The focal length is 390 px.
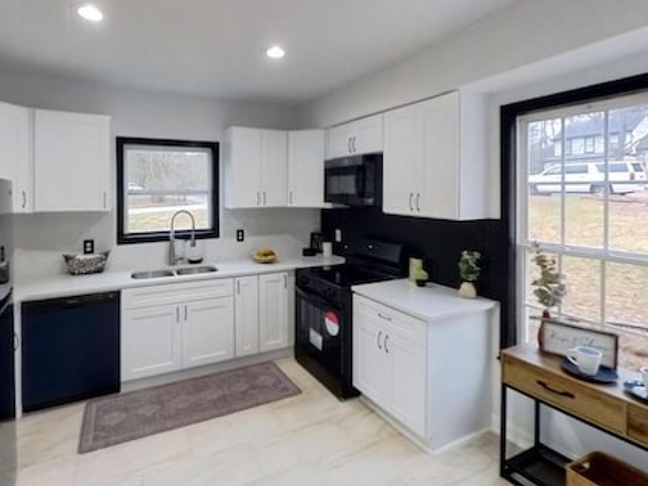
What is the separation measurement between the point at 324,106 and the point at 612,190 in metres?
2.57

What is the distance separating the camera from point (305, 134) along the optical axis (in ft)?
13.0

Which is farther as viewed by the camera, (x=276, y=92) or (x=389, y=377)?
(x=276, y=92)

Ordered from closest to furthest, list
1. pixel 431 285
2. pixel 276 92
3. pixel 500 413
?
1. pixel 500 413
2. pixel 431 285
3. pixel 276 92

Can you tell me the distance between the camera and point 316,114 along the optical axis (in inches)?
164

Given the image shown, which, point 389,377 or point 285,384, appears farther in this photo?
point 285,384

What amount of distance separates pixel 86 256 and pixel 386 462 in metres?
2.84

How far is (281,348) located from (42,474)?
207 centimetres

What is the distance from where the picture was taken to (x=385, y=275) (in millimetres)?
3491

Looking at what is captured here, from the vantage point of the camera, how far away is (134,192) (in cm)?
358

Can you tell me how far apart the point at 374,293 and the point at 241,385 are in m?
1.41

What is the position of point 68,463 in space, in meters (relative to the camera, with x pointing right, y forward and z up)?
(-1.55, 2.26, -1.33)

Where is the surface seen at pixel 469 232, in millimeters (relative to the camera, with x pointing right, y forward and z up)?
(1015, 2920, 79)

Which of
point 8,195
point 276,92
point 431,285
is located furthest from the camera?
point 276,92

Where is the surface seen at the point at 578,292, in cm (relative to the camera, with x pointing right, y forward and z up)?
(148, 249, -29)

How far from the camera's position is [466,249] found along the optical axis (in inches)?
116

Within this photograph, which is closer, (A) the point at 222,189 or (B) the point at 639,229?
(B) the point at 639,229

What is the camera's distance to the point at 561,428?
2.50 m

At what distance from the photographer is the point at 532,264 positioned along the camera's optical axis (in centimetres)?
269

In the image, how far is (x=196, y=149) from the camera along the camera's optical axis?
3.87m

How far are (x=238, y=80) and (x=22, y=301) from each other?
2.38m

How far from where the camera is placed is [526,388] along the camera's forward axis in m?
2.26

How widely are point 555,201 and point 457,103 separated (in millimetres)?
848
